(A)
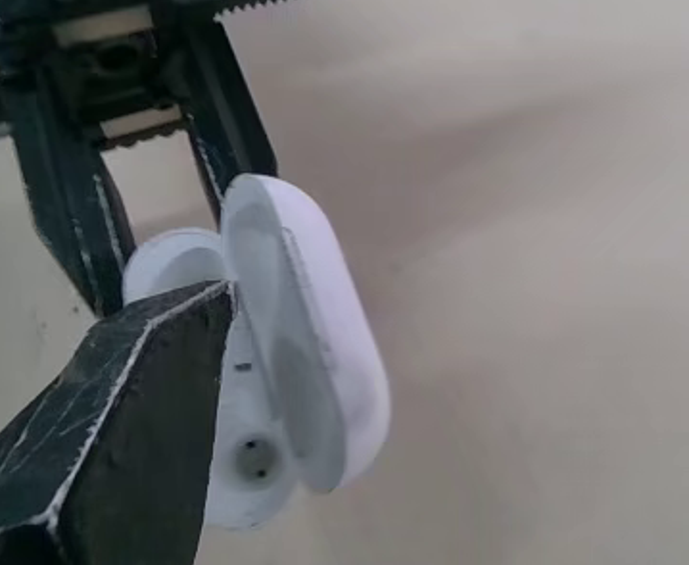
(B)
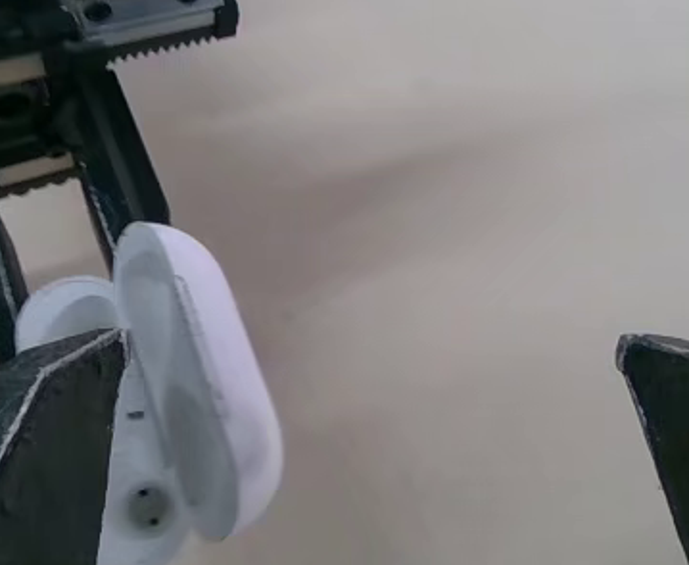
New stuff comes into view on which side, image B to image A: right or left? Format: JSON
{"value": "left"}
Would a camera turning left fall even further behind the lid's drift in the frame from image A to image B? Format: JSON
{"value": "no"}
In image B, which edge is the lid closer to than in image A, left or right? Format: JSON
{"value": "left"}
